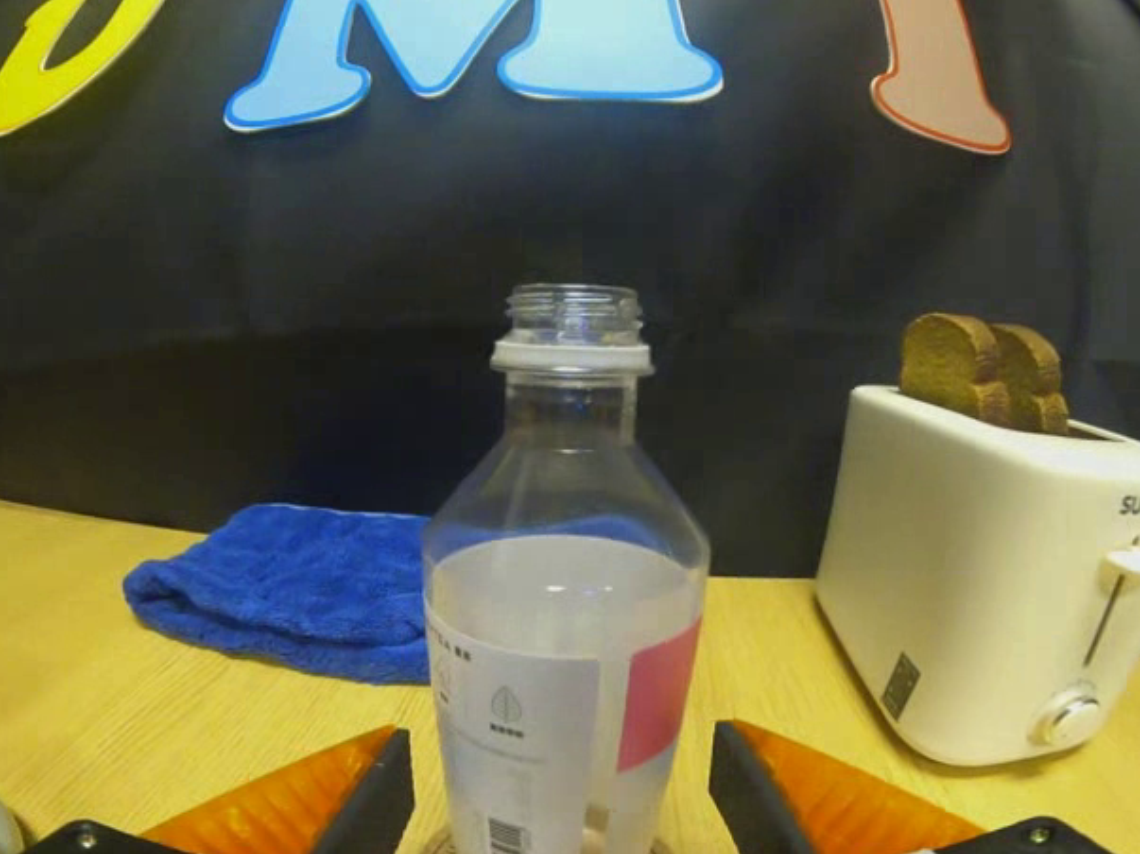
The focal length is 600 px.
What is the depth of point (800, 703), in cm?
26.2
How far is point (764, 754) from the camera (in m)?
0.121
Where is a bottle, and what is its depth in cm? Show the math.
Pixel: (564, 543)
Opposite edges: (426, 606), (702, 606)
Size in the image = 702 - 426 = 276 px
Physical size ≈ 4.7 cm
Distance from the camera = focal length × physical size / size in the image = 600 × 4.7 / 276 = 10.2 cm
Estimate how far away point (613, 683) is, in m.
0.092
